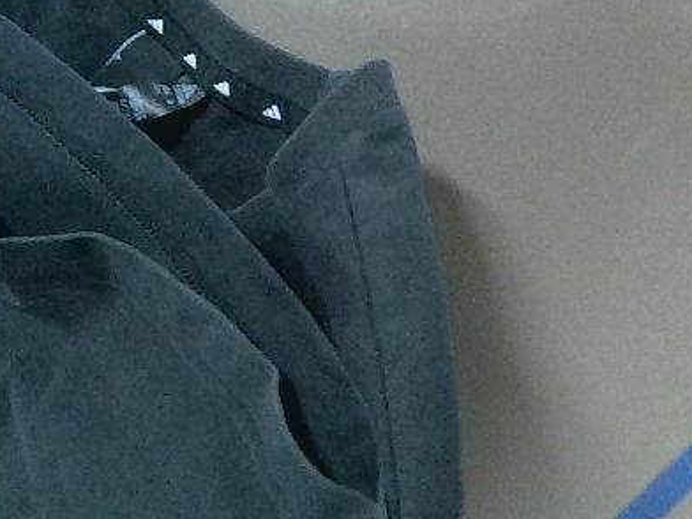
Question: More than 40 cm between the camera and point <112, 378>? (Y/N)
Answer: N

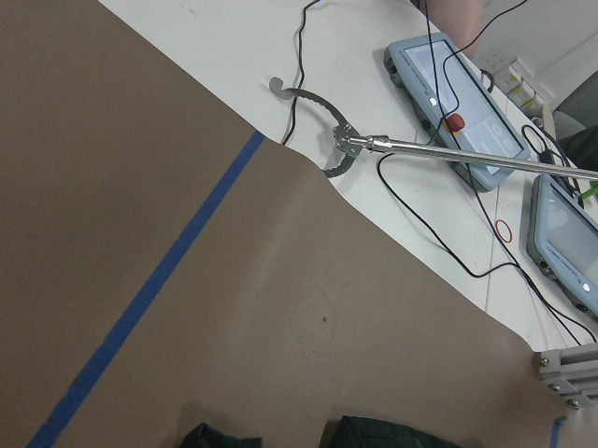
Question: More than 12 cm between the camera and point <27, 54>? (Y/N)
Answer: Y

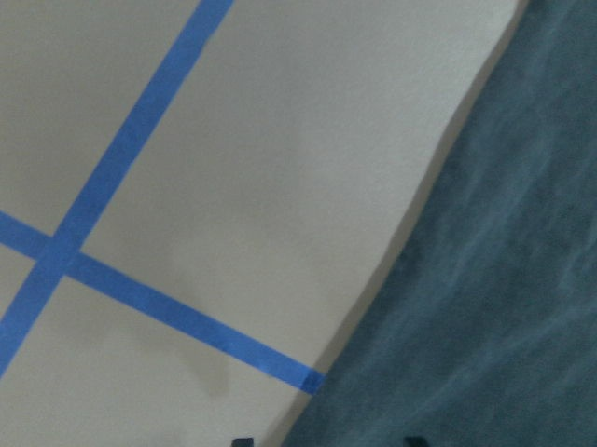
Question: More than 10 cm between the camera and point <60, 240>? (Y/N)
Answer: Y

